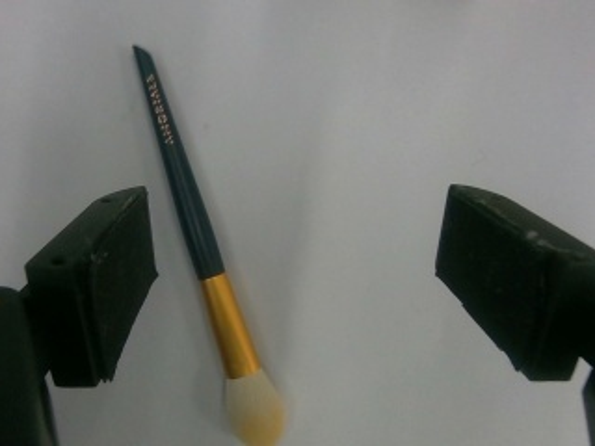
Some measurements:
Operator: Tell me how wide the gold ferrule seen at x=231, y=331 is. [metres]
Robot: Maybe 0.014 m.
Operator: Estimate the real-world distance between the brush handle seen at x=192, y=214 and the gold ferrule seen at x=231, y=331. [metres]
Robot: About 0.053 m.
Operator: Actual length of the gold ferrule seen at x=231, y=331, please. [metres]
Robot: 0.045 m or so.
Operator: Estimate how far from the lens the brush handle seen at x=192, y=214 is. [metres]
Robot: The brush handle seen at x=192, y=214 sits about 0.174 m away.
